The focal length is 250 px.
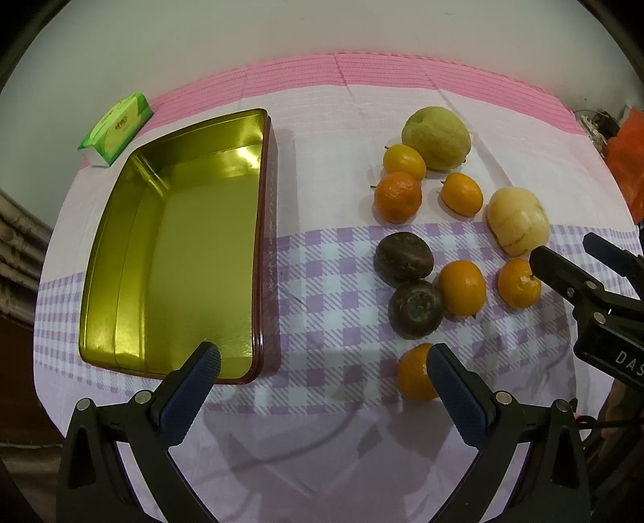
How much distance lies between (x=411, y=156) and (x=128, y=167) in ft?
0.975

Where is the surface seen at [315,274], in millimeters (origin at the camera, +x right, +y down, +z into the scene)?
(-6, 1, 187)

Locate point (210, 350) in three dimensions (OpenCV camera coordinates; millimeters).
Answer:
(-46, 32, 91)

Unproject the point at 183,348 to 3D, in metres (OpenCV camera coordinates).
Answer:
(-0.113, 0.061, 0.171)

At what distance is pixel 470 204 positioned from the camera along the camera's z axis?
0.180 meters

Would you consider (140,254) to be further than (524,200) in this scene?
Yes

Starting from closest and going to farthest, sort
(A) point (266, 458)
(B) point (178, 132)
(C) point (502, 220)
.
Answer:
(A) point (266, 458) < (C) point (502, 220) < (B) point (178, 132)

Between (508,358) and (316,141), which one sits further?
(316,141)

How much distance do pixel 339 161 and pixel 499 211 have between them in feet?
0.515

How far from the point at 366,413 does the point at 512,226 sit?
18.5cm

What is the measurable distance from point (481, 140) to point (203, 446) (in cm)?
43.7

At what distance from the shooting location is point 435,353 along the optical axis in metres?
0.091

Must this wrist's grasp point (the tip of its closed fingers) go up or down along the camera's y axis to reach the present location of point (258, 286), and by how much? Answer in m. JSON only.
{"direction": "up", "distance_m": 0.027}

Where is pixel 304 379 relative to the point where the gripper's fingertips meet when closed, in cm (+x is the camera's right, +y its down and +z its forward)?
(-1.3, 3.9, 3.1)

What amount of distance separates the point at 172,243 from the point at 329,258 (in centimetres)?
15.0

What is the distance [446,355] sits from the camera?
0.278ft

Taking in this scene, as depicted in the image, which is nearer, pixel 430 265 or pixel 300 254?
pixel 430 265

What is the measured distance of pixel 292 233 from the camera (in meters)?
0.200

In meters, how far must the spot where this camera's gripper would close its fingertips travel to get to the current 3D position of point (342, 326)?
0.044

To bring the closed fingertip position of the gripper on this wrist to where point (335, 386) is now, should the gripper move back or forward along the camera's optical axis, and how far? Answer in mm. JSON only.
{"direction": "forward", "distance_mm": 28}

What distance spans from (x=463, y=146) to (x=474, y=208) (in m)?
0.059

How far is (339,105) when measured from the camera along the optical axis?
262 mm

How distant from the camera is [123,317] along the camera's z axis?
181 millimetres

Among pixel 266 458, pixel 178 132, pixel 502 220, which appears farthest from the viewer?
pixel 178 132

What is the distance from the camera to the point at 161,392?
0.203 ft

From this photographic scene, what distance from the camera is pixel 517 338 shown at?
0.158m

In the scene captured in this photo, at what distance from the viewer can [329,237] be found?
0.197 metres
